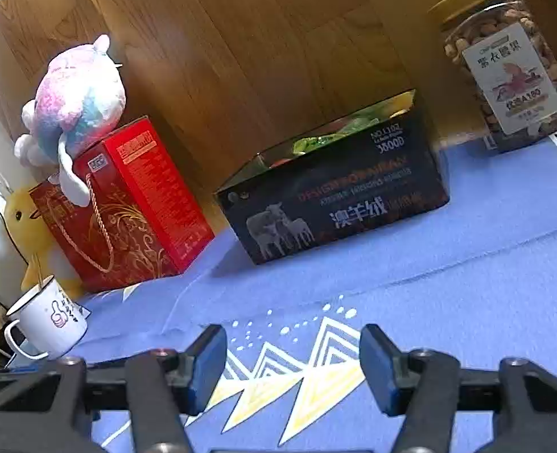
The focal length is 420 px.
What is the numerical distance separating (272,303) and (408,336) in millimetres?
135

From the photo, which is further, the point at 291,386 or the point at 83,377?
the point at 291,386

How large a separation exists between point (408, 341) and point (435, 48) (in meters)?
0.346

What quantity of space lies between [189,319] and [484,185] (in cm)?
28.0

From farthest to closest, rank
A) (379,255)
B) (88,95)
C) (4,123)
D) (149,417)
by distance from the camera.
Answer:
(4,123) > (88,95) > (379,255) > (149,417)

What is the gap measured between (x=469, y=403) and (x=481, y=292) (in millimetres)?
146

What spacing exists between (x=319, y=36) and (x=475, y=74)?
19.5 cm

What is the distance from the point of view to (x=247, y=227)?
403mm

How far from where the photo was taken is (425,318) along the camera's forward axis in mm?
220

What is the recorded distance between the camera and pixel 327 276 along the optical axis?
324 mm

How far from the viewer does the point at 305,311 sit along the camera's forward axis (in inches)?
11.51

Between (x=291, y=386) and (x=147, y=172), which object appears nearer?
(x=291, y=386)

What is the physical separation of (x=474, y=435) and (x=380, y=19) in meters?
0.420

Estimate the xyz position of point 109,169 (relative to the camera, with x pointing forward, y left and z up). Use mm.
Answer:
(479, 203, 69)

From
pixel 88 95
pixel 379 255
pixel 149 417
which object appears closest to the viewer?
pixel 149 417

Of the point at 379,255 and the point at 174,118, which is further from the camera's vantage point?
the point at 174,118

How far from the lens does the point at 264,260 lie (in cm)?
41.4

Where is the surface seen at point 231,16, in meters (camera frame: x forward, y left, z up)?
(0.462, 0.057, 0.251)

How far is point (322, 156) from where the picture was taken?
0.344 m

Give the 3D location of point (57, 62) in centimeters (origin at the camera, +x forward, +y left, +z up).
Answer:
(46.7, 28.7, 21.3)

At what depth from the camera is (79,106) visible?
44.9cm

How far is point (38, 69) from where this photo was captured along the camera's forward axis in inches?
22.90

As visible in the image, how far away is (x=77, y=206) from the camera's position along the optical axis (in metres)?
0.529
